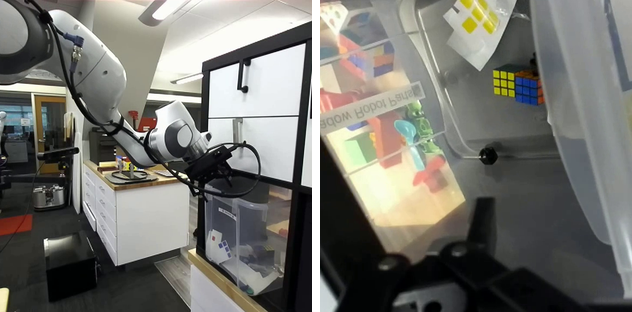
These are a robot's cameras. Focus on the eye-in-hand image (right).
For the point at (336,220) versus the point at (544,305), the deeper object is the point at (336,220).
In this photo, of the point at (618,183) and the point at (420,277), the more distant one is the point at (618,183).
The distance from the camera to the point at (432,267) comes out to 0.12 meters.
The depth of the point at (346,235) is 0.12 meters.
The camera depth at the point at (631,50) is 0.27 meters.
Measured in 3D, the distance from the point at (432,267) to the point at (544,305) is 0.04 meters.
